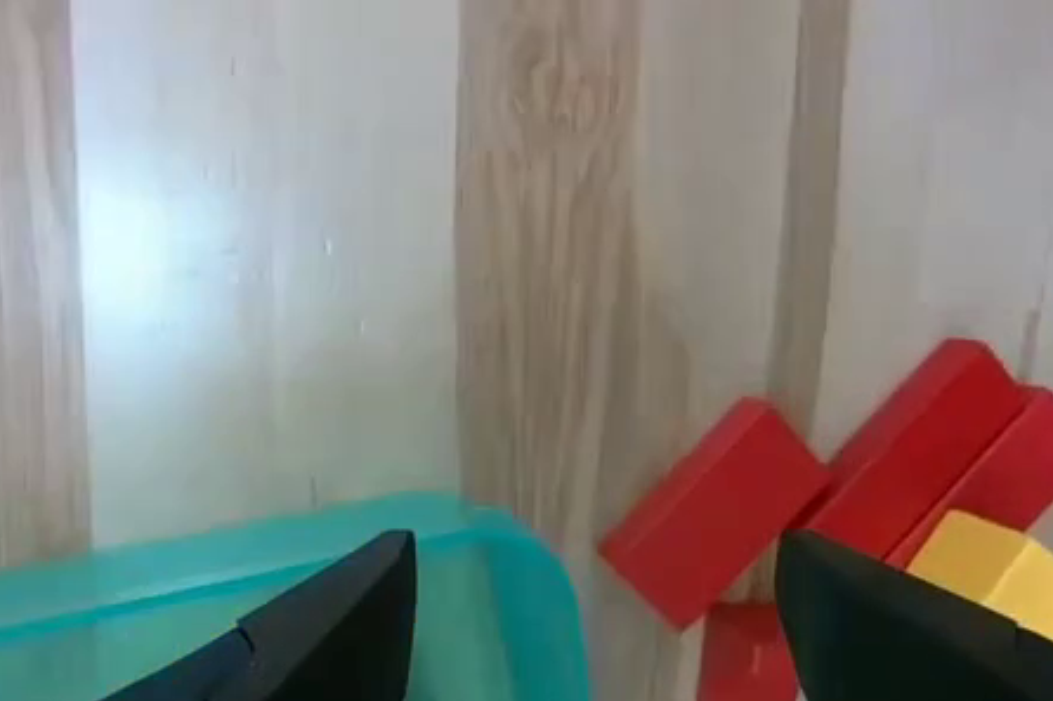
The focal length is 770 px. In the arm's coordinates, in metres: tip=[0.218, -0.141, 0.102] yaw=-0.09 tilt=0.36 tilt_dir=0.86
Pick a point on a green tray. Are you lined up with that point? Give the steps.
Green tray: at (463, 541)
Spot straight below the gripper: (482, 484)
Gap right in the picture ≈ -0.005 m
Gap up in the picture ≈ -0.014 m
Picture right, in the arm's axes = (cos(yaw), sin(yaw)) = (cos(-0.09), sin(-0.09)) = (0.996, -0.090)
Picture up, in the arm's axes = (-sin(yaw), cos(yaw)) = (0.090, 0.996)
Move = gap right × picture right + gap up × picture up = -0.005 × (0.996, -0.090) + (-0.014) × (0.090, 0.996) = (-0.006, -0.013) m
Goal = tip + move = (0.218, -0.141) + (-0.006, -0.013) = (0.212, -0.154) m
Distance to move = √((-0.006)² + (-0.013)²) = 0.014 m
Lined up (within 0.02 m)? 0.014 < 0.02, so yes
